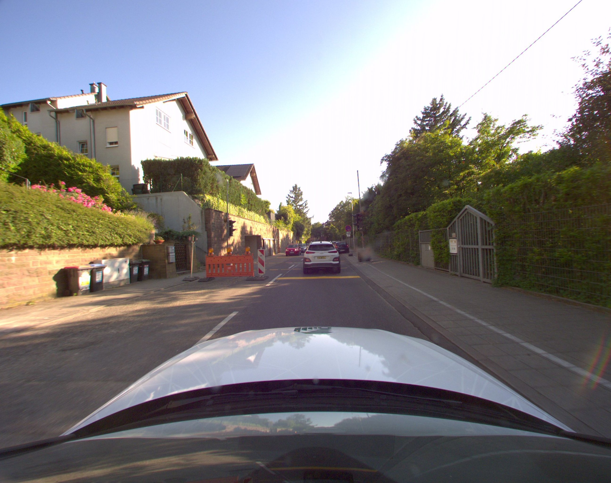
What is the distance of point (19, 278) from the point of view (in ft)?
20.4

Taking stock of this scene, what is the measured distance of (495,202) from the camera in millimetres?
6343

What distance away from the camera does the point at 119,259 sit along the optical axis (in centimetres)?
891

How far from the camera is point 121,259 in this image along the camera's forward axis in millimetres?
9043

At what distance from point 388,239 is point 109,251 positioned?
15629 mm

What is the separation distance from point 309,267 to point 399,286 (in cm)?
445

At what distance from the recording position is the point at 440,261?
9.17 metres

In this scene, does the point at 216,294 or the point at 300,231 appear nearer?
the point at 216,294

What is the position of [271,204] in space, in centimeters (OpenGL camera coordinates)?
(-621, 562, -3693)

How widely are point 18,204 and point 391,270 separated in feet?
40.9

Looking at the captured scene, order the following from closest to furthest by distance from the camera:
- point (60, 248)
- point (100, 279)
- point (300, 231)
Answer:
point (60, 248) → point (100, 279) → point (300, 231)

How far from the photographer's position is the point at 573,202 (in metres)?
4.67

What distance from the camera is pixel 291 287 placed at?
7926mm

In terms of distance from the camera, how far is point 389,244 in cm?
1631

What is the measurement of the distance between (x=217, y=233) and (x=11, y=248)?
9.78 m

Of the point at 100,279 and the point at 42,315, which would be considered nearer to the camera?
the point at 42,315

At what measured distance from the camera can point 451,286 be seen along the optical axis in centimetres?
649

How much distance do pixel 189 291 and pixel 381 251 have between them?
15.0 m

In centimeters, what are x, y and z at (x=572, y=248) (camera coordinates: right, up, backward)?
(553, -18, -481)

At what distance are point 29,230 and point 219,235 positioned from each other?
9.85m

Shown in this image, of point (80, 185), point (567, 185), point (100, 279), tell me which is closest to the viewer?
point (567, 185)

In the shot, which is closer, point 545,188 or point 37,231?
point 545,188

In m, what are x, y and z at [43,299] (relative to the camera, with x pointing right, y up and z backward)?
(-7.83, -1.71, -6.72)
